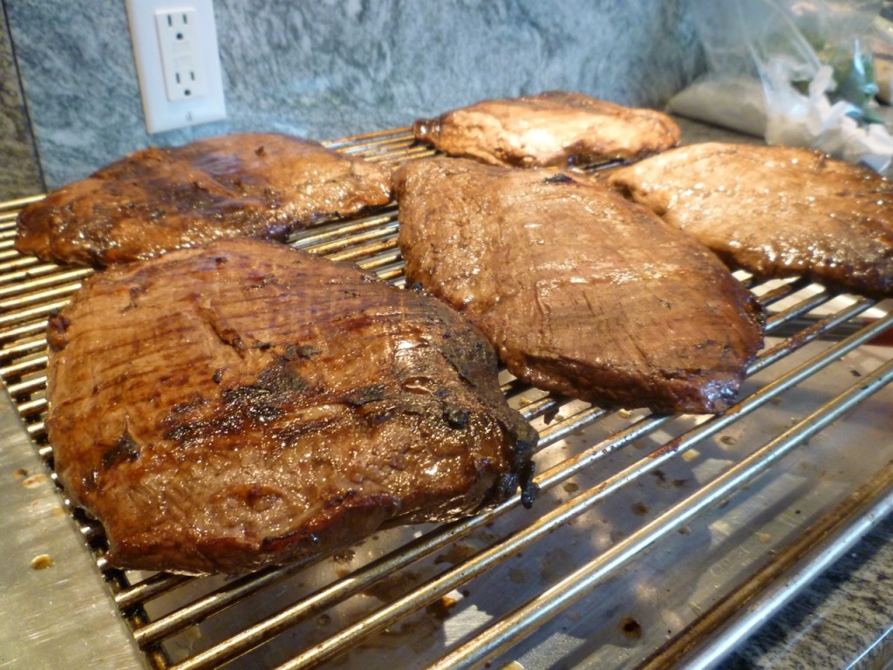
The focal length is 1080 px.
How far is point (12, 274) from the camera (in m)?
0.68
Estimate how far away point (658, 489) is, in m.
0.69
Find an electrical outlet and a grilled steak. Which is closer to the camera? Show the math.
Electrical outlet: pixel (180, 53), depth ≈ 79.0 cm
Grilled steak: pixel (271, 407), depth ≈ 54.0 cm
Compare the depths: 54.0 < 79.0
Closer to the camera: grilled steak
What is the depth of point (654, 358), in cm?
59.3
